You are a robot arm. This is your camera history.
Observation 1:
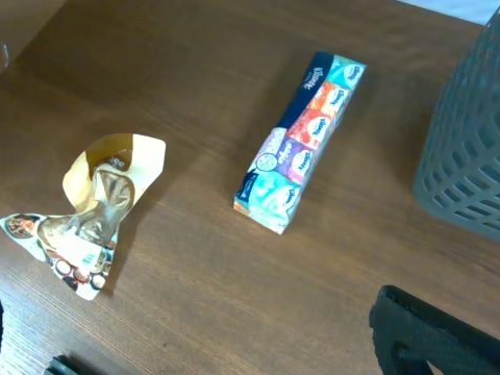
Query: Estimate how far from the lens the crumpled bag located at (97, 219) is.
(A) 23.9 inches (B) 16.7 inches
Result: B
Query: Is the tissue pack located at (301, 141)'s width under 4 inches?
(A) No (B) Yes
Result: B
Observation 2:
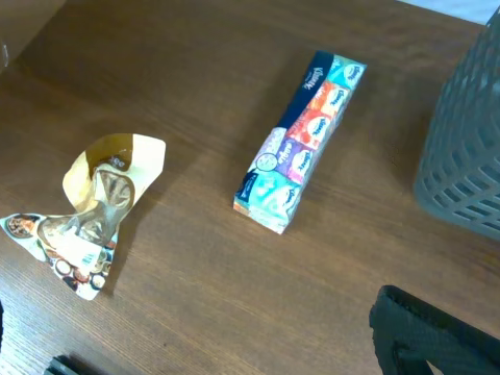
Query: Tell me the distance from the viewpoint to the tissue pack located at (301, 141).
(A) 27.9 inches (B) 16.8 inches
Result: B
